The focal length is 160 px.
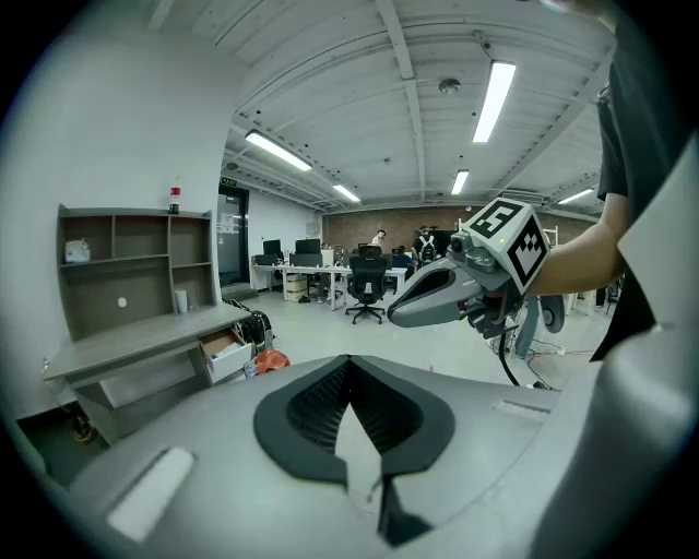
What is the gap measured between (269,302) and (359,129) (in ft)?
11.735

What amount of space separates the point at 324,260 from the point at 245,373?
2335mm

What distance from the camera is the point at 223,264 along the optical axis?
3312 millimetres

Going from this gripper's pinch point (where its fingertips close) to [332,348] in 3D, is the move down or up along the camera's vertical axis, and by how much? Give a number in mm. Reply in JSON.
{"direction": "down", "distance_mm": 737}

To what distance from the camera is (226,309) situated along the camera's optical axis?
84.7cm

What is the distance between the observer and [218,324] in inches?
25.52

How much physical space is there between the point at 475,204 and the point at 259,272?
643.6 centimetres

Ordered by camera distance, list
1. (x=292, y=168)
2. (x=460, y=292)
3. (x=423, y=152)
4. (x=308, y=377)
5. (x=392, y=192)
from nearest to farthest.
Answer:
1. (x=308, y=377)
2. (x=460, y=292)
3. (x=423, y=152)
4. (x=292, y=168)
5. (x=392, y=192)

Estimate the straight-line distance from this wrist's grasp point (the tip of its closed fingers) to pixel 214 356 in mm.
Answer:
866

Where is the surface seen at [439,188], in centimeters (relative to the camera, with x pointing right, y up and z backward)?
(240.4, 237.0, -372.7)

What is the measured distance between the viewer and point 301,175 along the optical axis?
11.361 ft

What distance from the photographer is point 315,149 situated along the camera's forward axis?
8.137ft

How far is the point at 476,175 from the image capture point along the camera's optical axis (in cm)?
279.1

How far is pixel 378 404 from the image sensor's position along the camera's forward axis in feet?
0.241

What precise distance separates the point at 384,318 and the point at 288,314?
63.55 inches

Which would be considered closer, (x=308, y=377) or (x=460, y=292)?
(x=308, y=377)

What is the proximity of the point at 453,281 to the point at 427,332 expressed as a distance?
2232 mm

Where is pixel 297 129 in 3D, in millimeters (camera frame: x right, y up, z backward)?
(-769, 2238, -1922)

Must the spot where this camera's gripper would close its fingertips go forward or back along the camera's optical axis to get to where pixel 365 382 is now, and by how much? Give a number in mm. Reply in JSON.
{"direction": "back", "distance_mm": 25}

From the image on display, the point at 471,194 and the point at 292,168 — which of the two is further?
the point at 471,194

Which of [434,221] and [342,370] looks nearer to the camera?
[342,370]

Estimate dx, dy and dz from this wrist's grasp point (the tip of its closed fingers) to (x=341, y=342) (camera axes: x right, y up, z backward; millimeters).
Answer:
(-96, -715, -1765)

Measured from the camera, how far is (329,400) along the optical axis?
0.265 feet

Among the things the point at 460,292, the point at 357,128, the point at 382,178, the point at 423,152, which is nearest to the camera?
the point at 460,292

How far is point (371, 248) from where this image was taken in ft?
6.845

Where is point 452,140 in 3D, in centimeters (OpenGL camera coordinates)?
(168.0, 222.7, -193.3)

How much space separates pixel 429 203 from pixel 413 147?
2577mm
